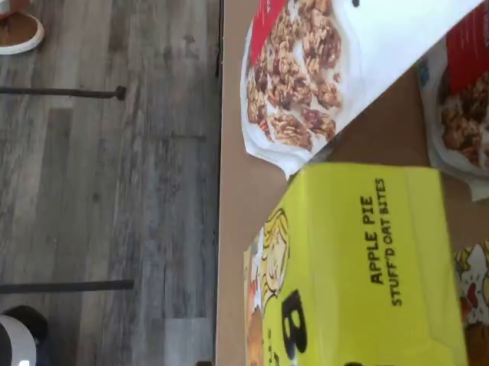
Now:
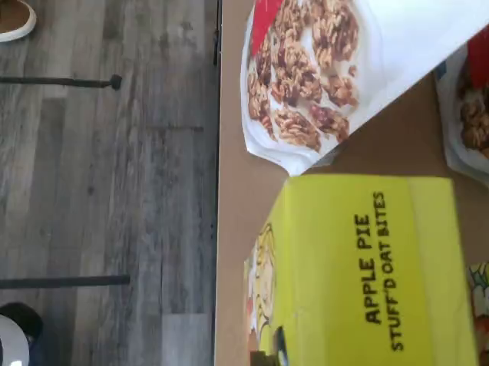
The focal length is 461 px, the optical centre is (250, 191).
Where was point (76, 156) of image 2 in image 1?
[82, 165]
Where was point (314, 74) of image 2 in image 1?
[304, 81]
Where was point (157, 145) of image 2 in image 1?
[161, 153]
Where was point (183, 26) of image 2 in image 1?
[185, 39]
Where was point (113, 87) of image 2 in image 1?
[118, 98]
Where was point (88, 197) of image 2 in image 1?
[93, 204]
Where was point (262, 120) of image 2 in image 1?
[259, 123]
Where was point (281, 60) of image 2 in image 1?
[276, 68]
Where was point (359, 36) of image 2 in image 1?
[342, 47]
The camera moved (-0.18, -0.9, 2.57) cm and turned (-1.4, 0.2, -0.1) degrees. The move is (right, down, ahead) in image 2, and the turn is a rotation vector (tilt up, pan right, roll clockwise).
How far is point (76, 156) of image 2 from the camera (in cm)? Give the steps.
In image 1: (82, 165)
Lens distortion: small
Without the rotation = (82, 165) rotated by (1.4, -0.2, 0.1) degrees = (80, 153)
Disparity in x = 80 − 76 = 4 px, too small to triangulate
Depth ≈ 103.3 cm
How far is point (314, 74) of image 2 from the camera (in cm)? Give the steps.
In image 1: (304, 81)
Lens distortion: small
Without the rotation = (304, 81) rotated by (1.4, -0.2, 0.1) degrees = (303, 69)
Disparity in x = 303 − 314 = -11 px
Pixels from centre = 303 − 250 = 53 px
Depth = (focal length × move right − pixels from centre × move ahead) ÷ disparity = (461 × (-0.18) − 53 × 2.57) ÷ (-11) = (-82.98 − 136.21) ÷ (-11) = -219.19 ÷ (-11) = 19.9 cm
